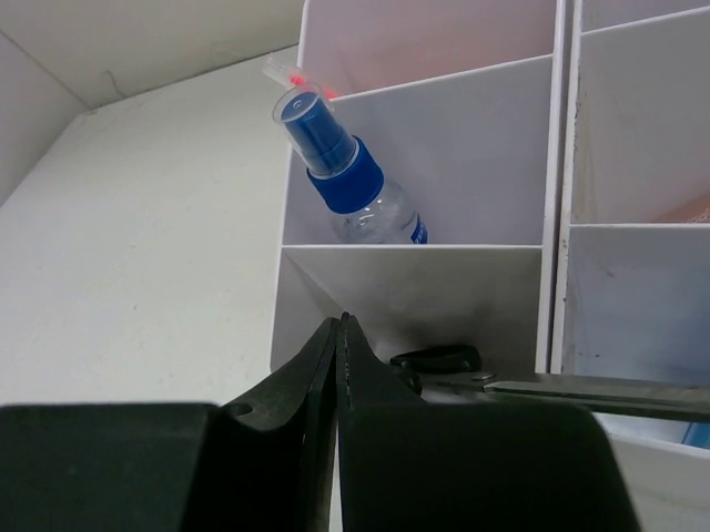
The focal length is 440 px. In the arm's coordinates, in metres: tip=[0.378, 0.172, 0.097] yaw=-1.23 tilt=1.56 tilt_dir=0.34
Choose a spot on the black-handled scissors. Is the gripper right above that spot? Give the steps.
Black-handled scissors: at (442, 361)
Spot straight below the gripper: (417, 405)
Gap right in the image ~ 0.021 m
Gap up in the image ~ 0.003 m
Image right, in the arm's axes = (cos(yaw), sin(yaw)) = (cos(-1.23), sin(-1.23)) = (0.334, -0.942)
Image up, in the arm's axes = (-sin(yaw), cos(yaw)) = (0.942, 0.334)
Move = gap right * image right + gap up * image up = 0.021 * (0.334, -0.942) + 0.003 * (0.942, 0.334) = (0.010, -0.019) m
New position = tip + move = (0.378, 0.172) + (0.010, -0.019) = (0.388, 0.153) m
Distance to move = sqrt(0.010**2 + (-0.019)**2) = 0.021 m
Lined up (within 0.02 m)? 0.021 >= 0.02, so no
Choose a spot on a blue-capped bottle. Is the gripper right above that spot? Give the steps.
Blue-capped bottle: at (346, 177)
Spot straight below the gripper: (417, 405)
Gap right in the image ~ 0.017 m, ignoring height (the point only appears left of the landing spot because of the viewpoint)
Gap up in the image ~ 0.035 m
Image right, in the arm's axes = (cos(yaw), sin(yaw)) = (cos(-1.23), sin(-1.23)) = (0.334, -0.942)
Image up, in the arm's axes = (-sin(yaw), cos(yaw)) = (0.942, 0.334)
Move = gap right * image right + gap up * image up = 0.017 * (0.334, -0.942) + 0.035 * (0.942, 0.334) = (0.039, -0.004) m
New position = tip + move = (0.378, 0.172) + (0.039, -0.004) = (0.417, 0.168) m
Distance to move = sqrt(0.039**2 + (-0.004)**2) = 0.039 m
Lined up (within 0.02 m)? 0.039 >= 0.02, so no
